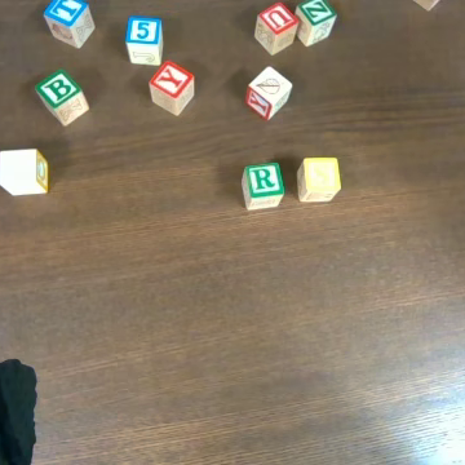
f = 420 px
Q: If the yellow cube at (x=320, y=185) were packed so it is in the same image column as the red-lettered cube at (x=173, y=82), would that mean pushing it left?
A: Yes
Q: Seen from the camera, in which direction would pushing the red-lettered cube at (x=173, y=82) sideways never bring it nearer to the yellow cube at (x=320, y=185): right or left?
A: Left
